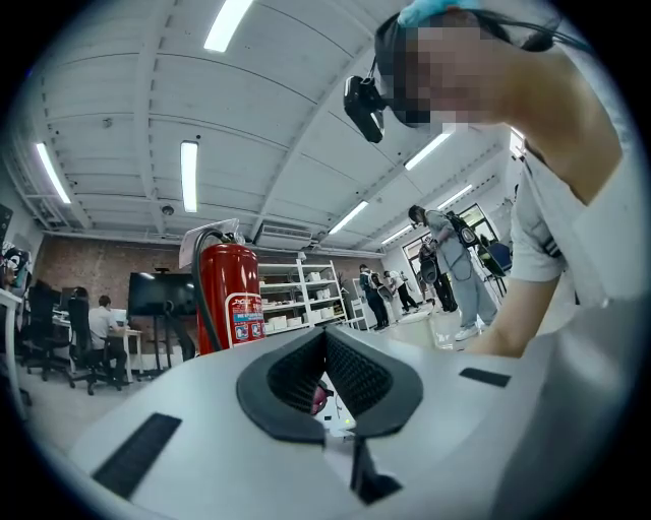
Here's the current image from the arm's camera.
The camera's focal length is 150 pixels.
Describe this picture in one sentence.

A fisheye view past a black-padded gripper shows a bright workshop or office with a red fire extinguisher, shelves, desks and several people, one of them close by on the right wearing head-mounted gear.

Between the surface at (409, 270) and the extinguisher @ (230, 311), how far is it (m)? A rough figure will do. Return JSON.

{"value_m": 6.4}

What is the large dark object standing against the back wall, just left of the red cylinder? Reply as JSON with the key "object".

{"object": "screen on a stand"}

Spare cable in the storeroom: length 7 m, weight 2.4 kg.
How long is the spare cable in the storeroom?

7 m

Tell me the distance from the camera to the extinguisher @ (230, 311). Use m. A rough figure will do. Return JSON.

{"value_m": 0.2}

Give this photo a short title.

Gripper's view of a busy workshop

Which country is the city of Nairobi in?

Nairobi is in Kenya.

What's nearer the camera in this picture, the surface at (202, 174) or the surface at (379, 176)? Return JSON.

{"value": "surface at (202, 174)"}

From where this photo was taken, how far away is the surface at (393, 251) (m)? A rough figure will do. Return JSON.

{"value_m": 5.9}

